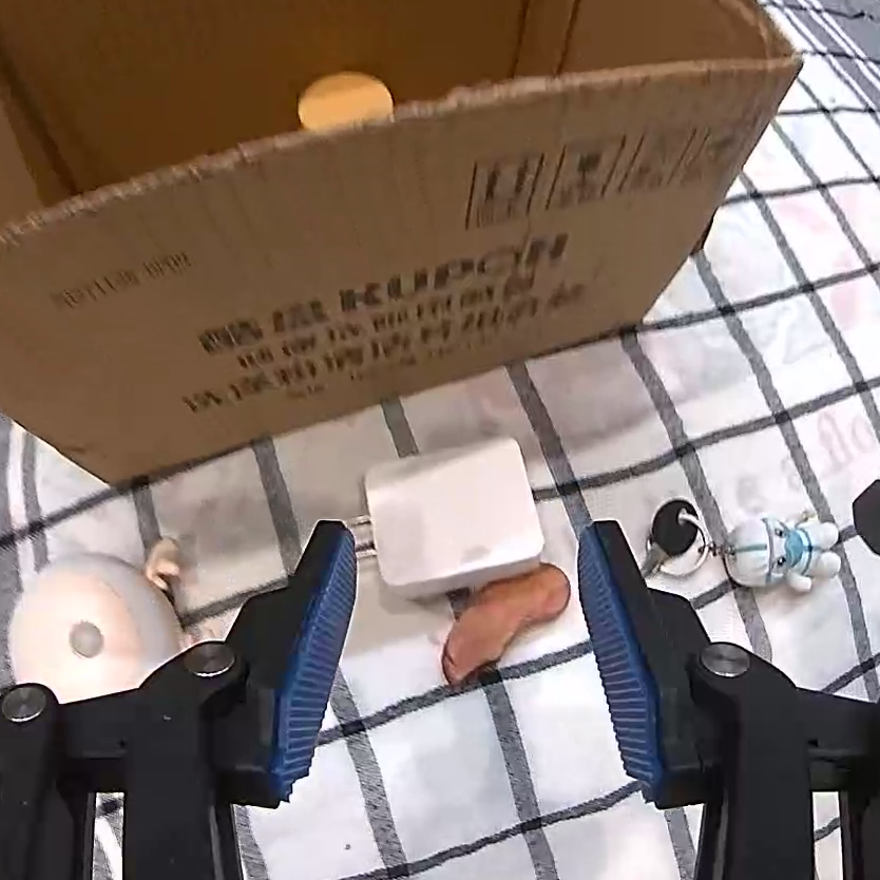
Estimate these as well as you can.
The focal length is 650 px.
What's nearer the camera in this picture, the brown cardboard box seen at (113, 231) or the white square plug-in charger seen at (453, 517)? the brown cardboard box
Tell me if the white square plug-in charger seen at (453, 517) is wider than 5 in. no
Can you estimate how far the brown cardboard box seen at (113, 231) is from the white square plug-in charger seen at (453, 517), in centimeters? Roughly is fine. about 14 cm
